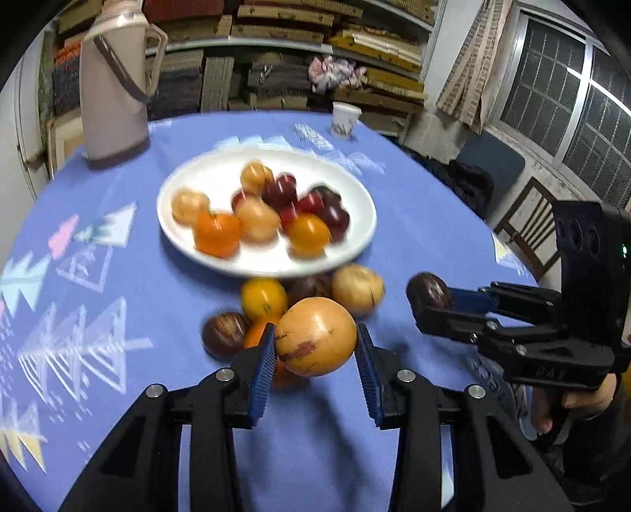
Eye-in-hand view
Would a 7.8 centimeters slot accommodate the yellow-tan round fruit at [316, 335] widthwise?
yes
Which one is more in the foreground, the paper cup or the yellow-tan round fruit at [316, 335]? Tell me briefly.
Looks like the yellow-tan round fruit.
closer to camera: the dark fruit at [428, 292] or the white plate? Answer in a sentence.
The dark fruit is closest.
